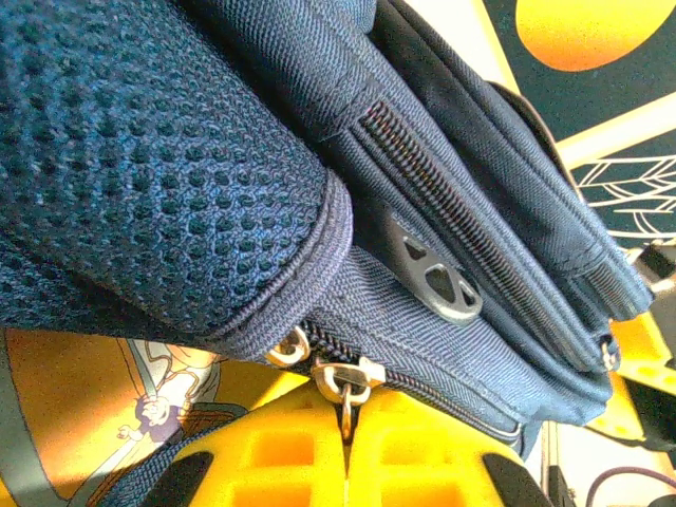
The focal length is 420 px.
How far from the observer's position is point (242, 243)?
0.198 ft

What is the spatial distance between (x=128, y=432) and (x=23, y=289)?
6.1 centimetres

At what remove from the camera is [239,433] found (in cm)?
6.9

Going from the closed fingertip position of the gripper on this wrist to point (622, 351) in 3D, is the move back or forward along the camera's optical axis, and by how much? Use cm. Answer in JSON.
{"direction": "forward", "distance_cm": 13.5}

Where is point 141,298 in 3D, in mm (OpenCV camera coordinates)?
(-29, 6, 61)

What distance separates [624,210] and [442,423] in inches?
25.01

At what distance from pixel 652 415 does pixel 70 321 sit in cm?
33.8

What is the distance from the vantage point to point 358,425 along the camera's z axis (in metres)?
0.072

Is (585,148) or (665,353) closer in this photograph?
(665,353)

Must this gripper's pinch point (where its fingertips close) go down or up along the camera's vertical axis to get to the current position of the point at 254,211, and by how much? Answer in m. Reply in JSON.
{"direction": "up", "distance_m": 0.041}

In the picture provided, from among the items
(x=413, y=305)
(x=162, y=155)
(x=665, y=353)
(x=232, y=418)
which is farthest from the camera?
(x=665, y=353)

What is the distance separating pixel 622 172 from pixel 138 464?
2.151 feet

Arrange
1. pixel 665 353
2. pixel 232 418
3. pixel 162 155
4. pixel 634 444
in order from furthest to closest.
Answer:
1. pixel 634 444
2. pixel 665 353
3. pixel 232 418
4. pixel 162 155

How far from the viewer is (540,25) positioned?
55.6cm

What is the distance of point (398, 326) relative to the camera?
0.081 meters

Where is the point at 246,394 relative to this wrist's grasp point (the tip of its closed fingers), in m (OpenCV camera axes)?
(-0.031, 0.012, 0.044)

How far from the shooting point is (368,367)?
7.5 centimetres

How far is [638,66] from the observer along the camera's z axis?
0.525m

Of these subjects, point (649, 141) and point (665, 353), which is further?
point (649, 141)

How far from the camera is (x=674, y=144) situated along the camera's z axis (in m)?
0.532

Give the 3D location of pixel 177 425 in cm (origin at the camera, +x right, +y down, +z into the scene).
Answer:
(-4.5, 4.8, 11.8)

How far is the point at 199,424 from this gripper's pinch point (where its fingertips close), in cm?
5.3

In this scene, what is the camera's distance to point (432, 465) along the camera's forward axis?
63mm

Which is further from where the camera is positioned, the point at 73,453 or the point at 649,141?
the point at 649,141

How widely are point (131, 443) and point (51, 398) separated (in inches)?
0.89

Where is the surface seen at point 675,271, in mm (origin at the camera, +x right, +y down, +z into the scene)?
(236, 11, 288)

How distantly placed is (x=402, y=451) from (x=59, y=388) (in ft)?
0.265
